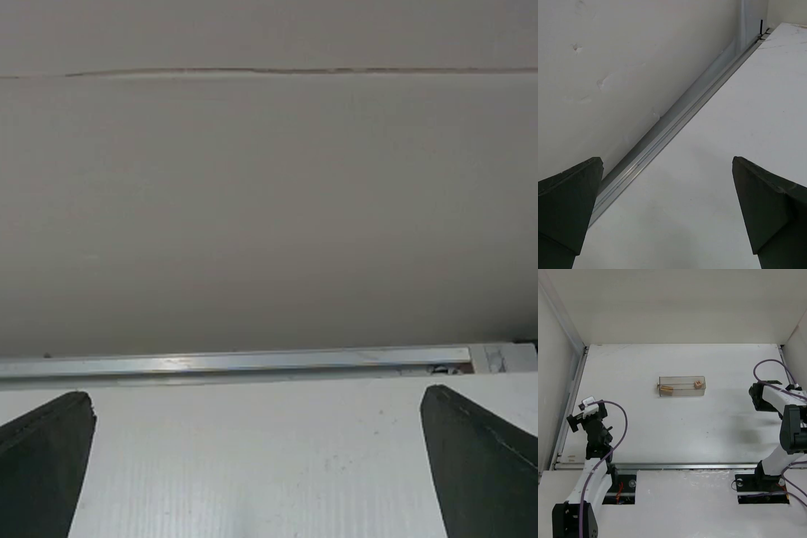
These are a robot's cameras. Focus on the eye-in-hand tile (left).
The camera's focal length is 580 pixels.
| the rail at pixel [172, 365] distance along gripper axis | 11.0cm |
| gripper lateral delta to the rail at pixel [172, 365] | left: 5.3cm |
